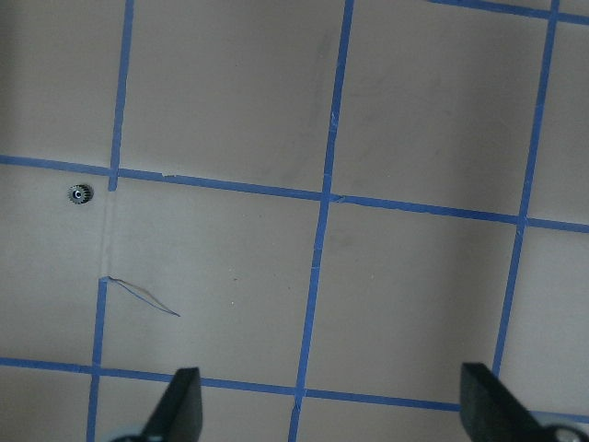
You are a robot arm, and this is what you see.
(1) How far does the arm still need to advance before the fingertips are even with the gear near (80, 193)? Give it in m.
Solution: 0.337 meters
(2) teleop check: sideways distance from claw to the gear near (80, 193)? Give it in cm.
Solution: Left by 26.0 centimeters
